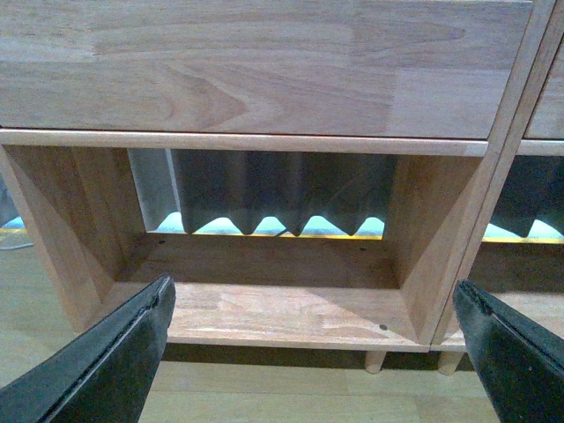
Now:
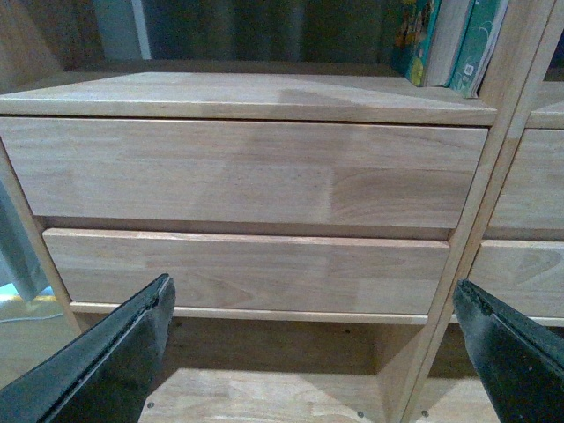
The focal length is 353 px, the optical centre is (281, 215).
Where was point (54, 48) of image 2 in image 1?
hidden
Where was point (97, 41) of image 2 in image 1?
hidden
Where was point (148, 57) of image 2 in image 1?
hidden
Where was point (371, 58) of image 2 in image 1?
hidden
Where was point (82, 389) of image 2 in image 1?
on the gripper
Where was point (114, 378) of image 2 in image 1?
on the gripper
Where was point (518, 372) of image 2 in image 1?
on the gripper
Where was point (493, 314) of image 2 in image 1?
on the gripper
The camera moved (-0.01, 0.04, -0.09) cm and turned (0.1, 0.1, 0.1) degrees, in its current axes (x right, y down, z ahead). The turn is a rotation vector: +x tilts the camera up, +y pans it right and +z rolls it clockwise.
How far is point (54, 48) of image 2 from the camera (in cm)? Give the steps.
Match in image 1: hidden, so can't triangulate
Estimated depth ≈ 50.2 cm
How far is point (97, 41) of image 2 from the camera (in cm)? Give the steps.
Match in image 1: hidden, so can't triangulate
Estimated depth ≈ 61.7 cm
